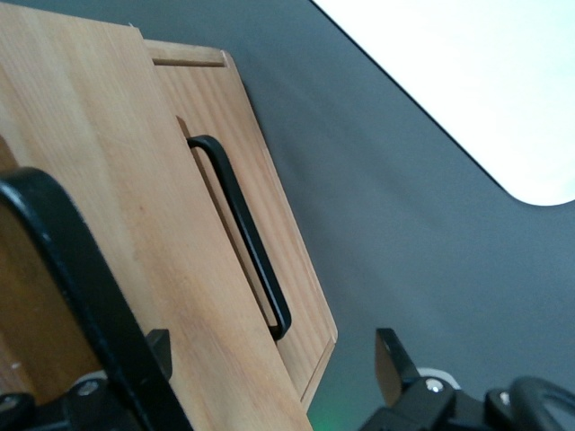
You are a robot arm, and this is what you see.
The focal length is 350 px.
To line the gripper up with the thin black bar handle seen at (208, 144) in its own frame, it must move 0.091 m up.
The forward distance from the fingertips along the approach axis to the thin black bar handle seen at (208, 144) is 0.094 m.
To reach the thin black bar handle seen at (208, 144), the hand has to go left.
